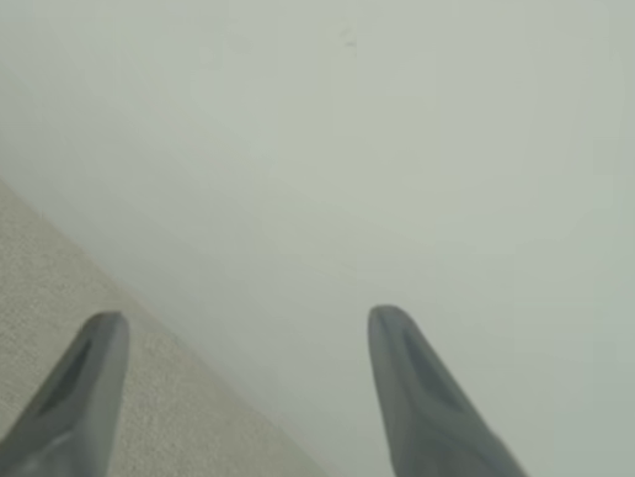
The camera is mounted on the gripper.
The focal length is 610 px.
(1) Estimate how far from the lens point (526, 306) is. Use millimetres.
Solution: 700 mm.
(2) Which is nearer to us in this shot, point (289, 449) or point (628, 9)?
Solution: Point (289, 449).
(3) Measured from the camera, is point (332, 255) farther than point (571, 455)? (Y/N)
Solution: N.
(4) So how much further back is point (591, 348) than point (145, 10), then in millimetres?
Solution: 172 mm.
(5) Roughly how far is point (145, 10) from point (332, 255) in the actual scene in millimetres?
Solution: 303 mm.
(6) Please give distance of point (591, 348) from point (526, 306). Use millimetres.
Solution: 106 mm.
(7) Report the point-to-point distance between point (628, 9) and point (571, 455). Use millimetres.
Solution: 536 mm.
